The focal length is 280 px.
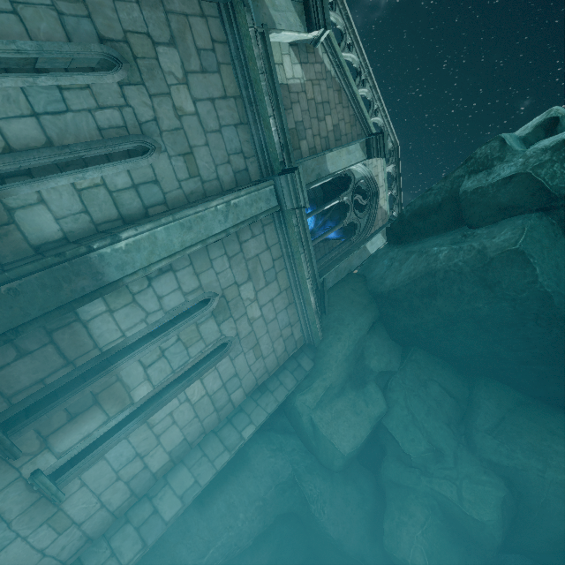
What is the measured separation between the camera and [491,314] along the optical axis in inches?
210

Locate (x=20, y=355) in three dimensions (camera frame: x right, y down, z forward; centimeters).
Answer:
(-296, 82, 320)

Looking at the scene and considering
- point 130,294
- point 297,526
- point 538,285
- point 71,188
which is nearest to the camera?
point 71,188

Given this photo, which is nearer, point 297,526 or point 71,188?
point 71,188

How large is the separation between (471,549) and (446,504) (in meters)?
1.07

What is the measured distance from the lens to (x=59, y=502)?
361cm

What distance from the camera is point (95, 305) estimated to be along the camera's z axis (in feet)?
12.0

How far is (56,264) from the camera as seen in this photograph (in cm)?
286

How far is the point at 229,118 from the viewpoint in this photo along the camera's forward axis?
4680 mm

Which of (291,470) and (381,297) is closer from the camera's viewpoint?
(291,470)

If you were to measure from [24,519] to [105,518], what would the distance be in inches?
41.2

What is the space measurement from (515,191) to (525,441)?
4.95 meters

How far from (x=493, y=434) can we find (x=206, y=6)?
9.35m

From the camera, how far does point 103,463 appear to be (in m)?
3.98

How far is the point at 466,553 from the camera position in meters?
5.69

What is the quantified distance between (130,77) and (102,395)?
419 cm

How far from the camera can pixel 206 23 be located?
420 centimetres

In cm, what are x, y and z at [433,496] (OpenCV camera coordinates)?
(308, 436, 575)

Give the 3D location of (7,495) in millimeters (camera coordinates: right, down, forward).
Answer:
(-3179, 2465, 3266)

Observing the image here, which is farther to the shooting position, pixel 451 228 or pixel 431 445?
pixel 451 228

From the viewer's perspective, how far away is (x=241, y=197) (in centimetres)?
440

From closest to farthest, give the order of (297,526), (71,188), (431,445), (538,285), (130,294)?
(71,188)
(130,294)
(538,285)
(431,445)
(297,526)

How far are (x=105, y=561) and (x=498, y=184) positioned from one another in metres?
9.19
